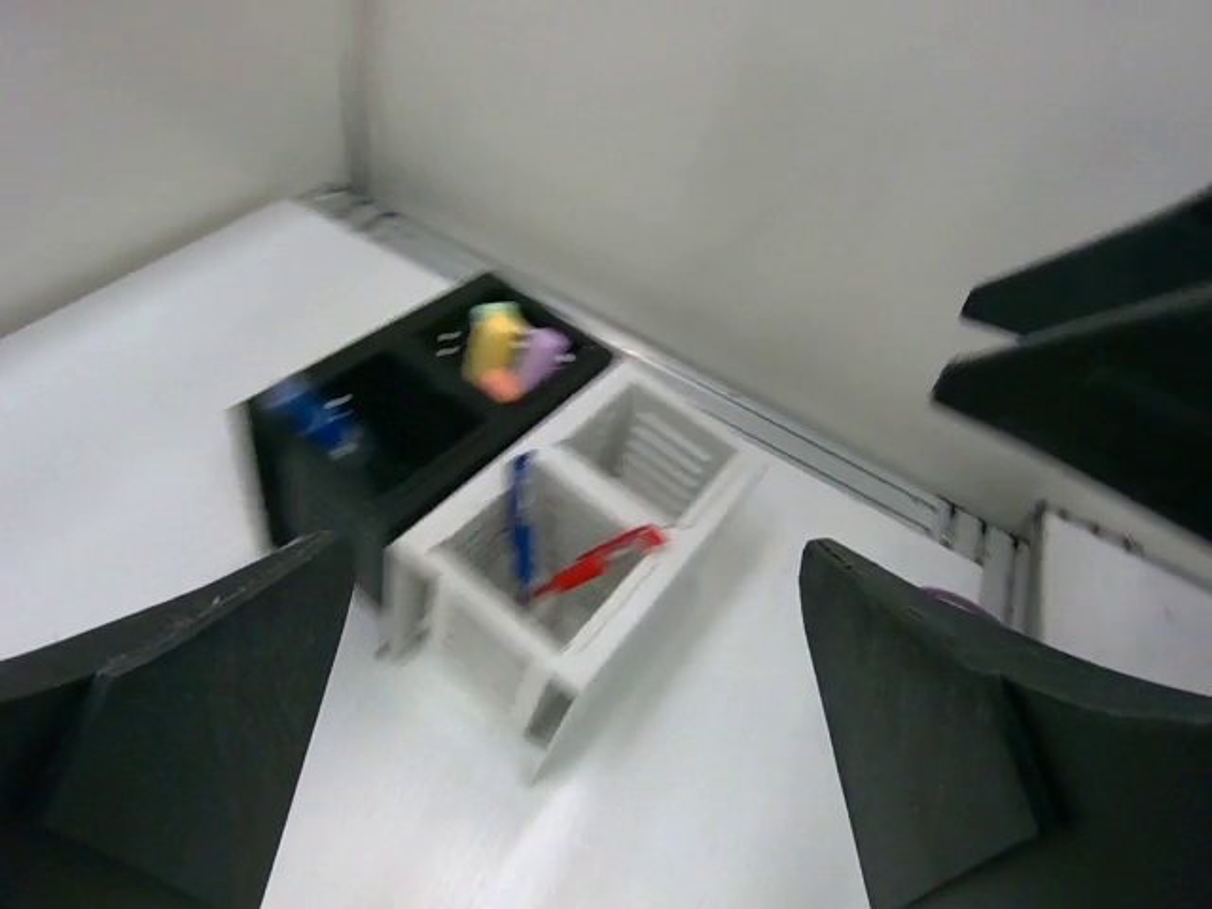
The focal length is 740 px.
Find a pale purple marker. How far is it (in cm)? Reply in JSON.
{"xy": [544, 345], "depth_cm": 44.5}
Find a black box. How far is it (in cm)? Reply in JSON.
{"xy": [436, 427], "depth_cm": 42.0}
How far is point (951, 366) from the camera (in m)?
0.19
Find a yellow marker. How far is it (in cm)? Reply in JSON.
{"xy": [495, 332], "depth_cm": 42.8}
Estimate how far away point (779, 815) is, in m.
0.42
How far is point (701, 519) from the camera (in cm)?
38.0
